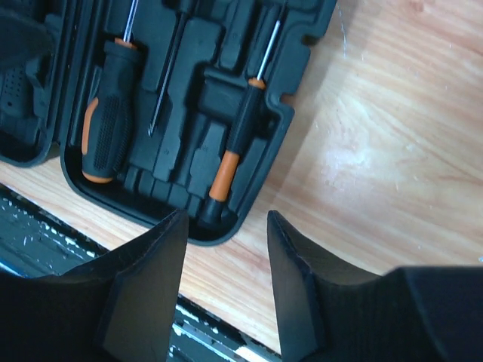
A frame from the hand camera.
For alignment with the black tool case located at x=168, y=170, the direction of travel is left.
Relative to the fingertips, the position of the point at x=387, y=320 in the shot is lower.
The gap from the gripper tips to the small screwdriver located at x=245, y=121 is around 2.5 inches.
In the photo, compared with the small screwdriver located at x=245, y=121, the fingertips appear lower.
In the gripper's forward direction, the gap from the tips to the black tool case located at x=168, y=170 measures 2.1 inches.
